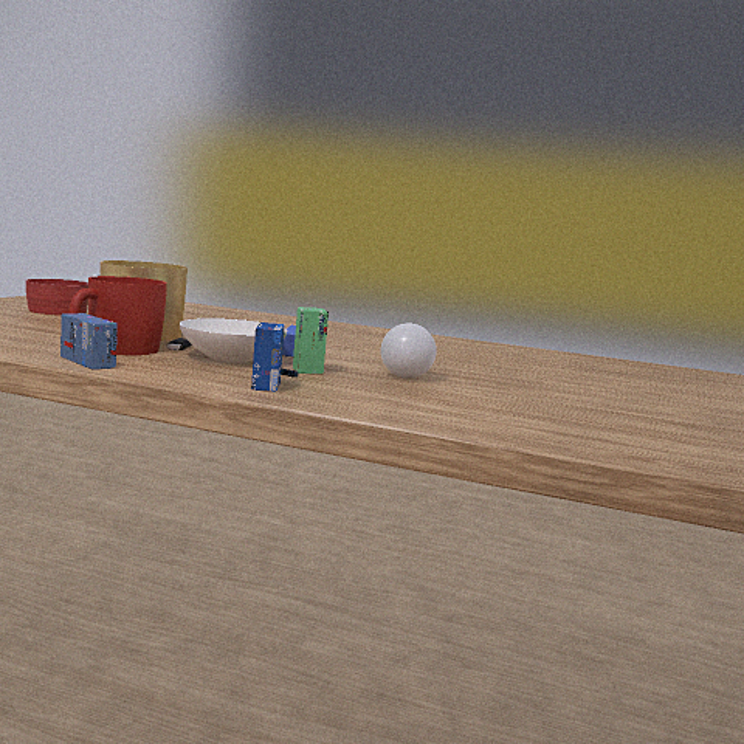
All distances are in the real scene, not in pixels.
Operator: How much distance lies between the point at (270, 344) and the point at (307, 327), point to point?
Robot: ~0.094 meters
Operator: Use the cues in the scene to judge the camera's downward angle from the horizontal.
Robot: ~10 deg
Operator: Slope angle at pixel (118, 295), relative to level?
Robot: ~89 deg
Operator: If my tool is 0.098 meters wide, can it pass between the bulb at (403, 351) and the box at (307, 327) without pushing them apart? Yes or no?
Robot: no
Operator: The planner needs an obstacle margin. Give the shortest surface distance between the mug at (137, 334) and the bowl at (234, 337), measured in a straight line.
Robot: ~0.019 meters
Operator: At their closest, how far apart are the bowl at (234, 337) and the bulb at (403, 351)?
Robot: ~0.093 meters
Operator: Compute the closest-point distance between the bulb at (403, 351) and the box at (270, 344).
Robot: ~0.114 meters
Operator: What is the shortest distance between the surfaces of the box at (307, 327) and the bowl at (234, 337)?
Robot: ~0.012 meters
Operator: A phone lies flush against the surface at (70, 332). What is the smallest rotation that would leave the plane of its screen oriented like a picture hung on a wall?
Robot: ~0 deg
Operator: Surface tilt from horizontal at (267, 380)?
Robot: ~90 deg
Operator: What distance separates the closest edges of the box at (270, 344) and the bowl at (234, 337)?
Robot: ~0.048 meters
